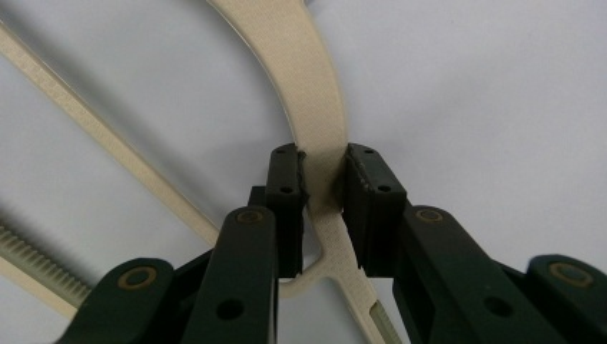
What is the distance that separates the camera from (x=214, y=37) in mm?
94

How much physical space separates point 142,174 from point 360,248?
0.239 ft

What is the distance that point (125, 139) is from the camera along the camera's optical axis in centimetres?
9.8

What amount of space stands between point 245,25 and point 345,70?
3.7cm

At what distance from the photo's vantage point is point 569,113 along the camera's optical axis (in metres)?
0.120

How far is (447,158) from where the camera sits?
117mm

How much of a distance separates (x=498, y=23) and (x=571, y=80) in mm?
39

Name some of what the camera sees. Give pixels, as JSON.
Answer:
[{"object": "cream hanger", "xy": [311, 92]}]

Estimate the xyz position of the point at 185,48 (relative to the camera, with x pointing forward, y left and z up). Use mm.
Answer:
(94, 36, 38)

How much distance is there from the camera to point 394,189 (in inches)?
2.86

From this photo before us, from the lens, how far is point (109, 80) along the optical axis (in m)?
0.093

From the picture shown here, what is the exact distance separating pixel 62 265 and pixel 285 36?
0.106 m

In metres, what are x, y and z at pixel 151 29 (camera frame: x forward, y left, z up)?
(0.091, 0.045, 0.042)

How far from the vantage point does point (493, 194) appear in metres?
0.125

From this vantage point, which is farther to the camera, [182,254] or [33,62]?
[182,254]

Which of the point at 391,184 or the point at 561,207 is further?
the point at 561,207

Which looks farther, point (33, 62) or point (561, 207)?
point (561, 207)

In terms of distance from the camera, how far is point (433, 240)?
63 mm
